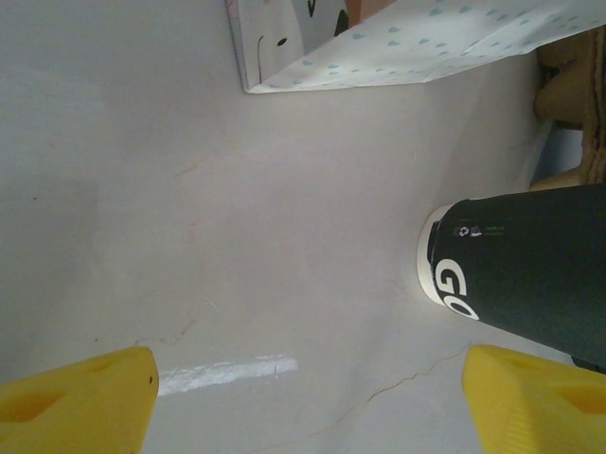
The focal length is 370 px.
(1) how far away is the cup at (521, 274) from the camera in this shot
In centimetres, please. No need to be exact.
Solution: 15 centimetres
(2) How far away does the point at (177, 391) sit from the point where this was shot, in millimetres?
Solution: 134 millimetres
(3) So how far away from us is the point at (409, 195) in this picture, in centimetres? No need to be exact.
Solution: 20 centimetres
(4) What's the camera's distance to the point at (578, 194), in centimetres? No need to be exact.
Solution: 14 centimetres
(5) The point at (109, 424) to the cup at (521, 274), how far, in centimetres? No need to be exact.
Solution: 15 centimetres
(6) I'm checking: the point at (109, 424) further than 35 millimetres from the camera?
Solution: yep
